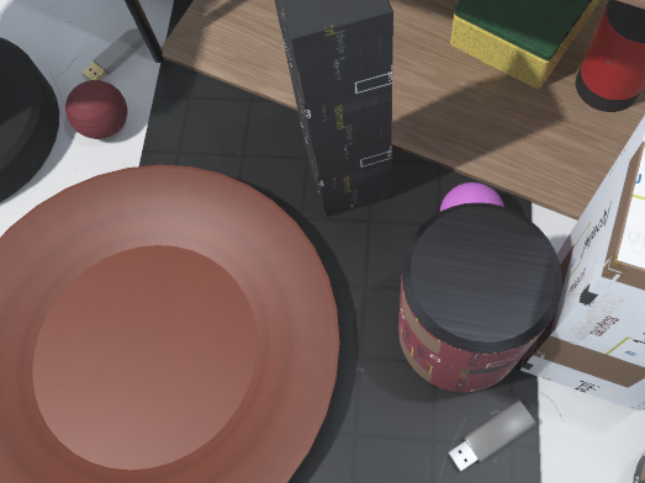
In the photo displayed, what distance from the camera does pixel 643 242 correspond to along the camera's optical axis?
0.792ft

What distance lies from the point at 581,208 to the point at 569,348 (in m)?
0.132

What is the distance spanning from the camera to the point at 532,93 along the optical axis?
1.565 feet

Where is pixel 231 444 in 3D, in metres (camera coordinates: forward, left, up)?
(0.405, 0.051, -0.114)

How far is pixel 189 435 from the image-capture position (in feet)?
1.353

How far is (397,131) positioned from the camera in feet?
1.557

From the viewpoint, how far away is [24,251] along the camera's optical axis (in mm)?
452

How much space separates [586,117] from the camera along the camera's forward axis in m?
0.467

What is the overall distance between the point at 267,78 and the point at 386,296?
18.0 cm

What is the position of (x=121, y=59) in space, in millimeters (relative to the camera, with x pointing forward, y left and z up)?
(515, 146, 132)

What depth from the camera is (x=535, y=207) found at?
452 millimetres

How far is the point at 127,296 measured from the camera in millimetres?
447

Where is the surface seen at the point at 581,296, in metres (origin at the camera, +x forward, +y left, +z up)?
(0.283, -0.105, -0.022)

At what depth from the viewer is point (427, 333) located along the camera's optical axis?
324 millimetres

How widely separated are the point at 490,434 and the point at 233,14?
34.4 centimetres
